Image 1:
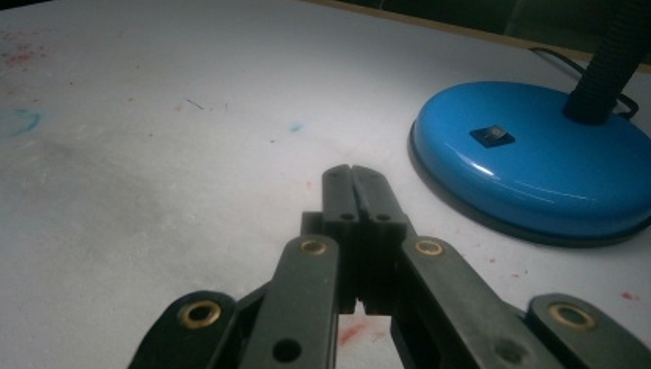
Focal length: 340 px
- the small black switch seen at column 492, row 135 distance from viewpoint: 19 cm.
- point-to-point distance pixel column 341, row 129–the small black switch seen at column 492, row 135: 10 cm.
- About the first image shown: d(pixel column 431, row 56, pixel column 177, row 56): 25 cm.
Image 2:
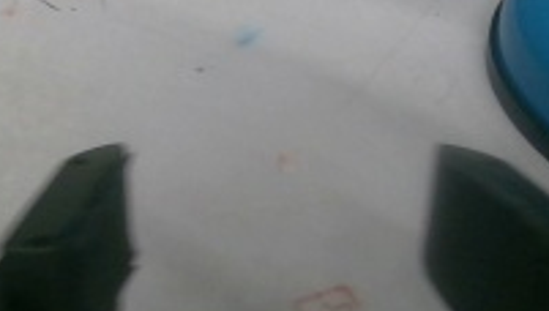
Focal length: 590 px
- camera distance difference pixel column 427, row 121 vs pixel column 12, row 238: 10 cm.
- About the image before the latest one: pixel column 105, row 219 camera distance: 17 cm.
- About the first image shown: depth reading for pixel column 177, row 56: 33 cm.
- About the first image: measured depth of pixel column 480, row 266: 16 cm.
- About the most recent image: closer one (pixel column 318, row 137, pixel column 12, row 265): Pixel column 12, row 265.
